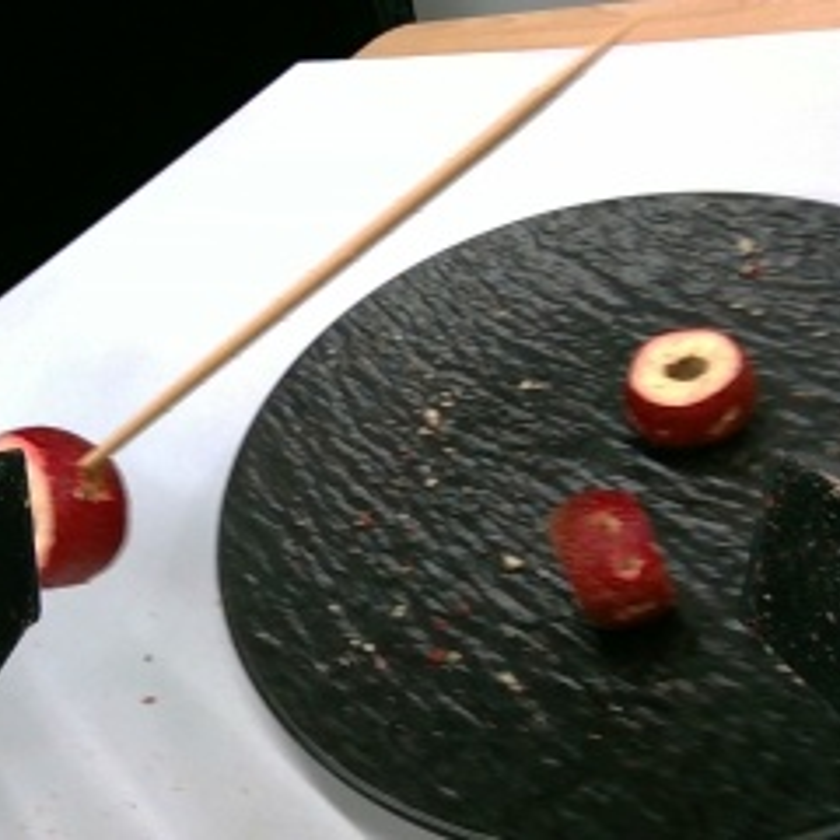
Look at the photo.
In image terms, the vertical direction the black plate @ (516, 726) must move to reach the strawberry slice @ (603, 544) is up.
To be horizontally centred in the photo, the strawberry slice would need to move left.
